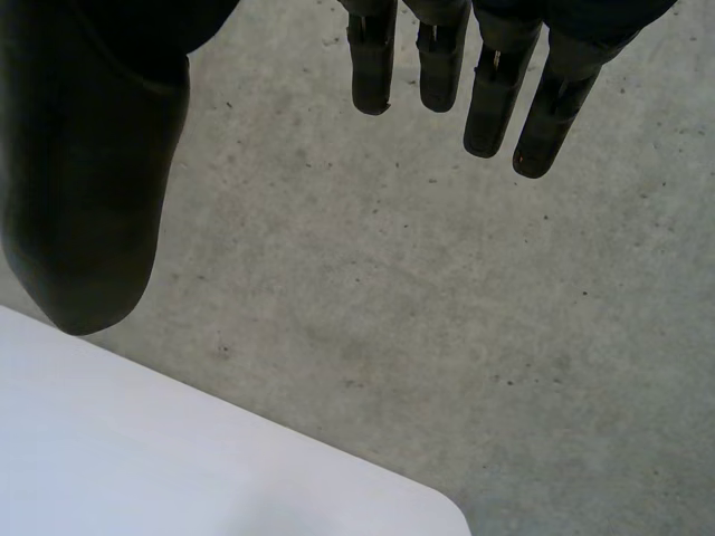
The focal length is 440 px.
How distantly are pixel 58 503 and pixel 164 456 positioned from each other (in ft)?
0.41

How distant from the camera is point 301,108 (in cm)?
64.8

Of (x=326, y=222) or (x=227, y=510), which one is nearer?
(x=227, y=510)

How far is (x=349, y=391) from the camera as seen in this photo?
69.4cm

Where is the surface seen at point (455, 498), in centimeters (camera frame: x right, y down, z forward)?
(16.5, 38.1, 71.0)

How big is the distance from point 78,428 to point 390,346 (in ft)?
1.38

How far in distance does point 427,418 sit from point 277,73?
22.64 inches

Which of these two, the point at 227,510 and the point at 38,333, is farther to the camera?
the point at 38,333

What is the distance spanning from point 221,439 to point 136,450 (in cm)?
11.4

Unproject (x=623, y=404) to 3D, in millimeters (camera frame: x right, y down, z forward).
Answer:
(430, 224, 694)

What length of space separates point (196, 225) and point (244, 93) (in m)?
0.21

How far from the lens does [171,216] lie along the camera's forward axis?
669mm

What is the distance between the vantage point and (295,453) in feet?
2.09

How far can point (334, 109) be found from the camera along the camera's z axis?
0.65 m

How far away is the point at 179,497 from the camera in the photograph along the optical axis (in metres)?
0.47

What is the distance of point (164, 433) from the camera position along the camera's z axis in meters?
0.56

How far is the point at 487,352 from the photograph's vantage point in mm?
685

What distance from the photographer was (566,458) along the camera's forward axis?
0.70m

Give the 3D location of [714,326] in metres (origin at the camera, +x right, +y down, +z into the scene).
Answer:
(0.562, 0.097, 0.678)

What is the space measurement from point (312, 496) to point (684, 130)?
0.74 meters

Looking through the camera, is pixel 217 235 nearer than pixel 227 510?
No
